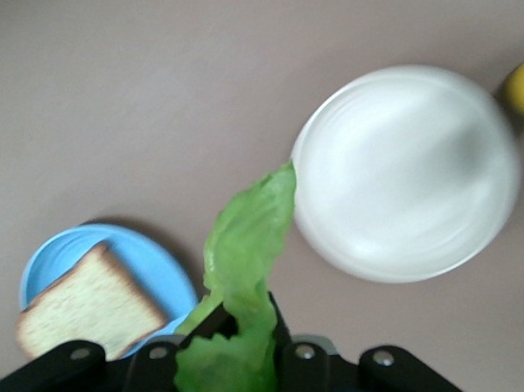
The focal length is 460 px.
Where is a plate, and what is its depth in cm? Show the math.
Pixel: (407, 167)
Endpoints: (401, 67), (413, 280)
Size in pixels = √((413 − 401)² + (280 − 67)²) = 213 px
Actual size ≈ 20.4 cm
Depth = focal length × actual size / size in pixels = 460 × 20.4 / 213 = 44.1 cm
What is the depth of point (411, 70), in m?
0.421
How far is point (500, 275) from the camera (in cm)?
45.5
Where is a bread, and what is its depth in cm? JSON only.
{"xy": [97, 304], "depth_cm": 47.6}
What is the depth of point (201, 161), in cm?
46.9
